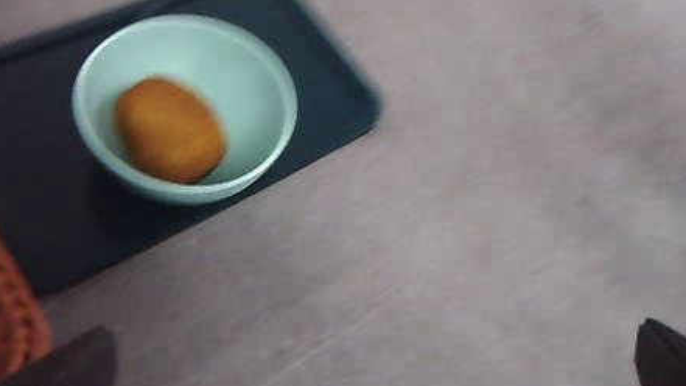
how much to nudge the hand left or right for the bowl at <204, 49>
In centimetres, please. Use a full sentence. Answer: The side-to-side move that centers the gripper on the bowl at <204, 49> is 11.3 centimetres to the left.
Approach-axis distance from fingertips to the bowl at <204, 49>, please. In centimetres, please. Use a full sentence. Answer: Looking down the gripper's axis, the fingertips are behind the bowl at <204, 49> by 34.8 centimetres.
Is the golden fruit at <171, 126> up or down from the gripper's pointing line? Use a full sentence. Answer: In gripper coordinates, the vertical direction toward the golden fruit at <171, 126> is down.
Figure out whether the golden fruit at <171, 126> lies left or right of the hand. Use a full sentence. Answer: To center on the golden fruit at <171, 126>, the arm must translate left.
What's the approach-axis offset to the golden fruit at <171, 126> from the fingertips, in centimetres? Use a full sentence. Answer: Projected onto the approach axis, the distance from the fingertips to the golden fruit at <171, 126> comes to 28.9 centimetres.
